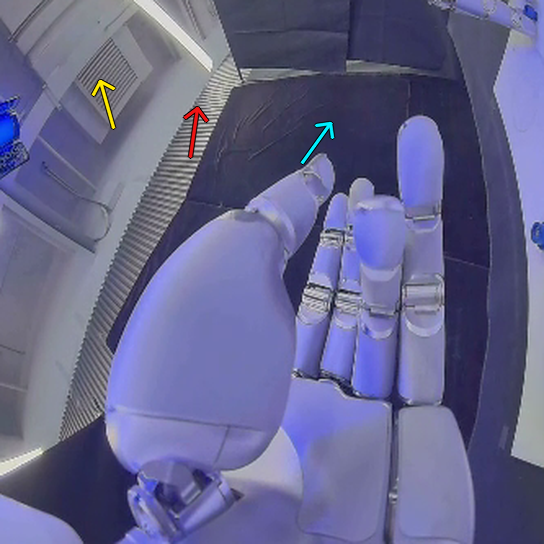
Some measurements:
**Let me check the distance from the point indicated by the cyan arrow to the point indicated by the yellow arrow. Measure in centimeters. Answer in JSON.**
{"estimate_cm": 170.2}

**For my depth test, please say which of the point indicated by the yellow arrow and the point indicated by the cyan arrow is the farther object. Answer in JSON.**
{"estimate": "point indicated by the yellow arrow"}

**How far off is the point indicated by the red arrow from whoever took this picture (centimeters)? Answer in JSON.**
{"estimate_cm": 143.1}

